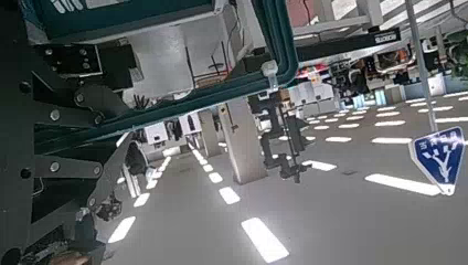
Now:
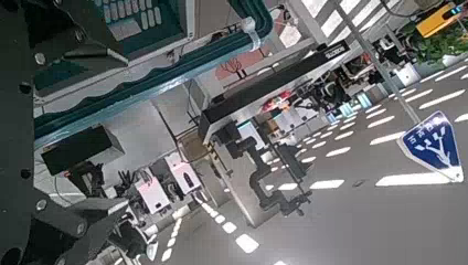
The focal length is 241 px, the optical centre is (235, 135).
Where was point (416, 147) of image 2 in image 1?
[424, 153]
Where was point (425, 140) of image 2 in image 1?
[434, 150]
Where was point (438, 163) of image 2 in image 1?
[437, 174]
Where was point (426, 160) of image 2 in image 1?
[428, 168]
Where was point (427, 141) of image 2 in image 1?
[436, 151]
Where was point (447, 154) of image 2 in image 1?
[449, 168]
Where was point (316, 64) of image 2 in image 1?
[362, 45]
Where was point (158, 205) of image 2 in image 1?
[156, 138]
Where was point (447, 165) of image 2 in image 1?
[444, 177]
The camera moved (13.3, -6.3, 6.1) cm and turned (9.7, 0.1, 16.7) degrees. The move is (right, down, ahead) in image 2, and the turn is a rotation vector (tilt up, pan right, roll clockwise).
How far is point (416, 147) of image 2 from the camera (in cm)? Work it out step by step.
In image 1: (424, 153)
Lens distortion: small
With the camera's turn undone = (424, 153) rotated by (-9.7, -0.1, -16.7) degrees = (428, 138)
Shift in x = 428 − 416 = 12 px
Pixels from centre = 428 − 235 = 193 px
Depth = (focal length × move right − pixels from centre × move ahead) ÷ shift = (241 × 13.3 − 193 × 6.1) ÷ 12 = (3205.3 − 1177.3) ÷ 12 = 2028 ÷ 12 = 169.0 cm
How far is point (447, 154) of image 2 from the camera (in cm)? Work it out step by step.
In image 1: (449, 168)
Lens distortion: small
With the camera's turn undone = (449, 168) rotated by (-9.7, -0.1, -16.7) degrees = (458, 145)
Shift in x = 458 − 447 = 11 px
Pixels from centre = 458 − 235 = 223 px
Depth = (focal length × move right − pixels from centre × move ahead) ÷ shift = (241 × 13.3 − 223 × 6.1) ÷ 11 = (3205.3 − 1360.3) ÷ 11 = 1845 ÷ 11 = 167.7 cm
